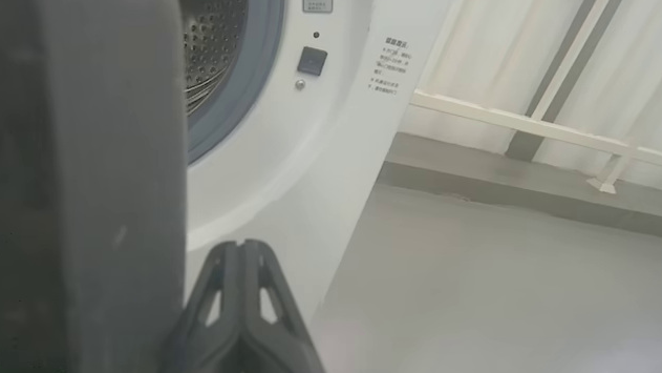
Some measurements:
The distance from the camera to point (x=526, y=124) is 151 cm.
The depth of point (x=598, y=112) is 154 cm.
Seen from the camera, point (x=412, y=129) lies at a depth of 157 cm.
The range from the camera to point (x=527, y=369) is 92 cm.
The distance from the camera to point (x=265, y=102) is 45 cm.
Point (x=529, y=79) lies at roughly 149 cm from the camera.
